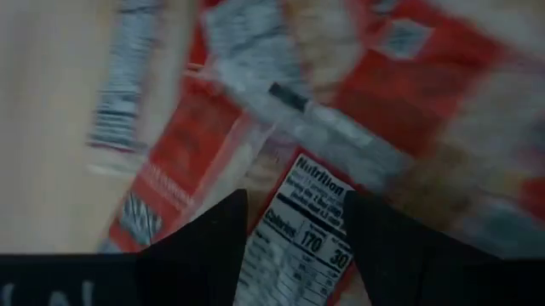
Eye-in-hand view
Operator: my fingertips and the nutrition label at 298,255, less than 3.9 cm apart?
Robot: Yes.
